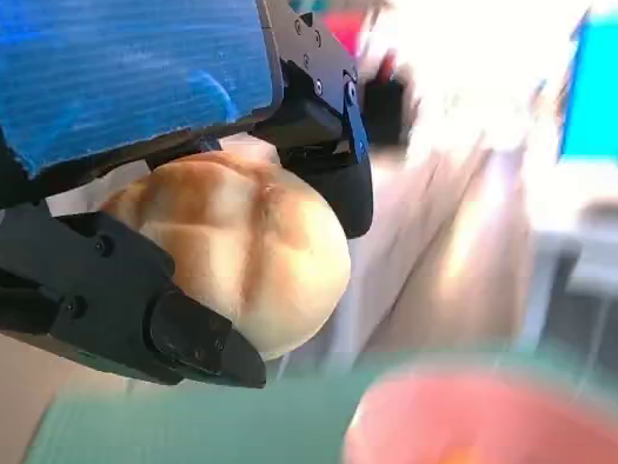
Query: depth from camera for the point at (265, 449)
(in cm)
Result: 38.7 centimeters
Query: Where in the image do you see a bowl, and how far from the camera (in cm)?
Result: (497, 452), 33.5 centimeters
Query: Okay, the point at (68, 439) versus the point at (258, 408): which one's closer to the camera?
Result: the point at (68, 439)
